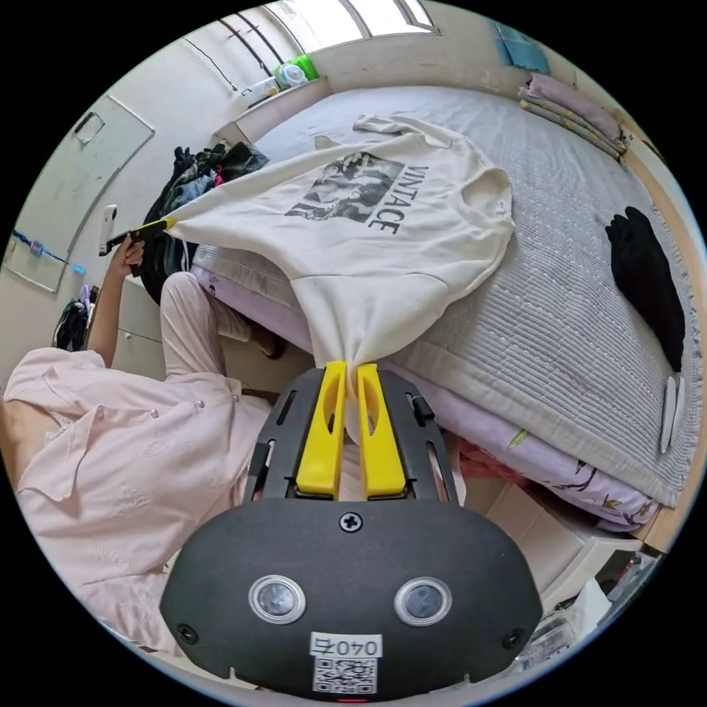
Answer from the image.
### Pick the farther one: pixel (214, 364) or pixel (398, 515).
pixel (214, 364)

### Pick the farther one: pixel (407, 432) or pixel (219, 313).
pixel (219, 313)

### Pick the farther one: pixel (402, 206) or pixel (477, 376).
pixel (402, 206)

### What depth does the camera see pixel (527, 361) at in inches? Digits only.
7.0

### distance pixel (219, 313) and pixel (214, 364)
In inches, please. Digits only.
6.1

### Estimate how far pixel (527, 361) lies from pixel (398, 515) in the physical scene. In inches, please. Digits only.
8.9

